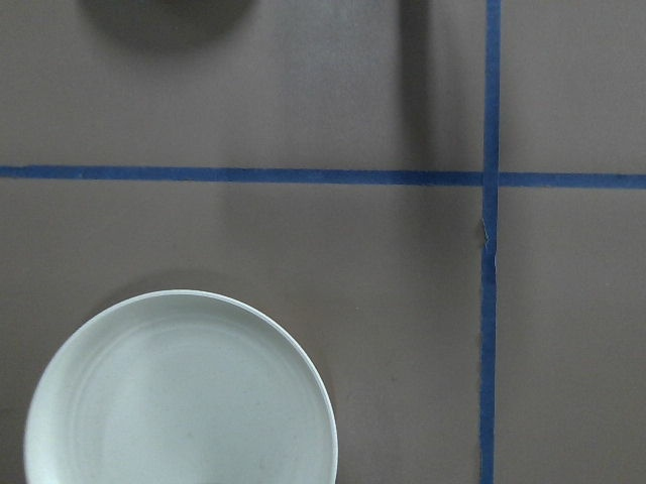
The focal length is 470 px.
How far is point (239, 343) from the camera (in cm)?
32.2
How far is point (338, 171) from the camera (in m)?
0.326
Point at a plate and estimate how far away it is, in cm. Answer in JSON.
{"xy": [180, 387], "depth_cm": 32.5}
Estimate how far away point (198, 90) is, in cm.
33.2
